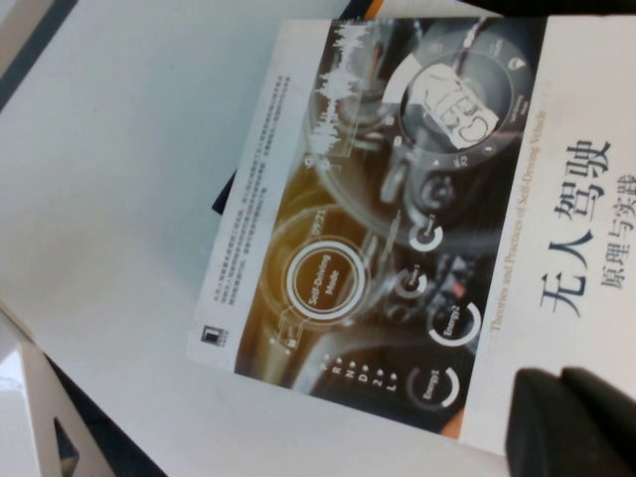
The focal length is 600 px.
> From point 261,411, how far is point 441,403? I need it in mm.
174 millimetres
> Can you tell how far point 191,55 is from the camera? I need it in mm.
504 millimetres
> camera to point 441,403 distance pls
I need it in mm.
244 millimetres
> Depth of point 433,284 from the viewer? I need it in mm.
259 millimetres
